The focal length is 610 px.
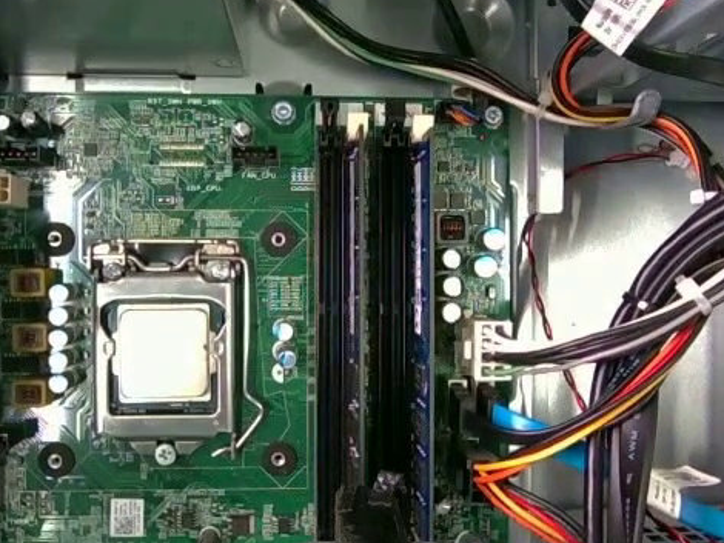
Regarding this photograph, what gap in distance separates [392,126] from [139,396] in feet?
0.397

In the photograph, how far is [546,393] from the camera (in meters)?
0.226

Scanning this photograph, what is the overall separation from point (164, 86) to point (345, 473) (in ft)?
0.485

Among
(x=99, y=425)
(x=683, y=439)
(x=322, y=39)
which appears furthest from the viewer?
(x=683, y=439)

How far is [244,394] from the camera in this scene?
8.08 inches

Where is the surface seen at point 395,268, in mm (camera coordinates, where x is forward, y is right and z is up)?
(205, 11, 1)

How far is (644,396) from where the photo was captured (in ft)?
0.547

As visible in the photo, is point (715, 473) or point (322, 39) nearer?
point (322, 39)

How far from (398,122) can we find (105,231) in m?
0.105

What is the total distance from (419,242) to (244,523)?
11.2 centimetres

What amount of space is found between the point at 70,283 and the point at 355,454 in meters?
0.112

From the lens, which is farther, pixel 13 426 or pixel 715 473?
pixel 715 473

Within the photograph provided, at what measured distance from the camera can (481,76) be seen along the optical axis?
0.208 metres

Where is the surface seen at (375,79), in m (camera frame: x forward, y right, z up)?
(0.219, 0.005, 0.069)

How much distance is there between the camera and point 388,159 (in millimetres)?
203

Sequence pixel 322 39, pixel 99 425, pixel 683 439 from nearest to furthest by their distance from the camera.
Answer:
1. pixel 99 425
2. pixel 322 39
3. pixel 683 439

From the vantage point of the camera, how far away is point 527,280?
227 millimetres

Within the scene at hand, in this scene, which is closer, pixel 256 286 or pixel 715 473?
pixel 256 286

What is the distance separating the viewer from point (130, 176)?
20.3cm

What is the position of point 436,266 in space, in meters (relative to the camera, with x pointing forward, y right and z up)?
(0.207, 0.025, 0.002)

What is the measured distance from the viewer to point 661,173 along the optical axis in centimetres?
23.9

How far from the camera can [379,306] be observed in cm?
20.7
